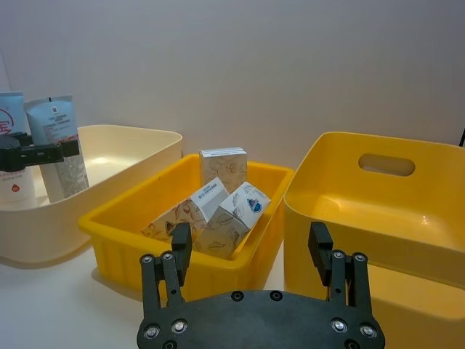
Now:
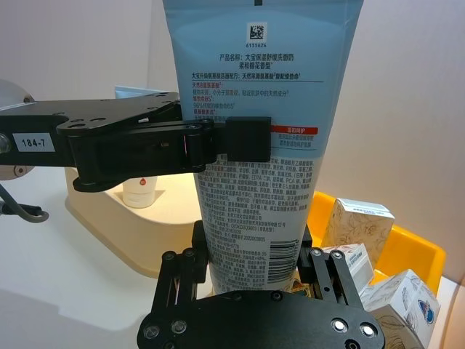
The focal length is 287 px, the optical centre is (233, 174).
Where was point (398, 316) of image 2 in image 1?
[227, 212]
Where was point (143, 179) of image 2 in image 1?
[15, 185]
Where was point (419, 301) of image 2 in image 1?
[248, 199]
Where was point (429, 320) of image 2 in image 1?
[255, 210]
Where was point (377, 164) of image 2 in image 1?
[239, 118]
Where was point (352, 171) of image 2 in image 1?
[223, 130]
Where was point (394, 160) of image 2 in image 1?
[250, 111]
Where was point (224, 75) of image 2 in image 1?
moved
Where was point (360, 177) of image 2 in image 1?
[229, 133]
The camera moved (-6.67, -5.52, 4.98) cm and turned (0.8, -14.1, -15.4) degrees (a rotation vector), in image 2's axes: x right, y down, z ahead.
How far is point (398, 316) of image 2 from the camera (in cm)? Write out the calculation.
Match in image 1: (227, 212)
Lens distortion: small
Corrected for the turn = (227, 212) rotated by (-0.8, 14.1, 15.4) degrees = (287, 223)
Disparity in x = 287 - 398 = -111 px
Pixels from centre = 287 - 233 = 54 px
Depth = (focal length * move right - pixels from centre * move ahead) / disparity = (287 * (-6.67) - 54 * 4.98) / (-111) = (-1914.29 - 268.92) / (-111) = -2183.21 / (-111) = 19.7 cm
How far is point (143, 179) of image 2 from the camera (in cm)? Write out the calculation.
Match in image 1: (15, 185)
Lens distortion: small
Corrected for the turn = (15, 185) rotated by (-0.8, 14.1, 15.4) degrees = (113, 145)
Disparity in y = 145 - 179 = -34 px
Pixels from centre = 145 - 174 = -29 px
Depth = (focal length * move down - pixels from centre * move ahead) / disparity = (287 * (-5.52) - (-29) * 4.98) / (-34) = (-1584.24 - (-144.42)) / (-34) = -1439.82 / (-34) = 42.3 cm
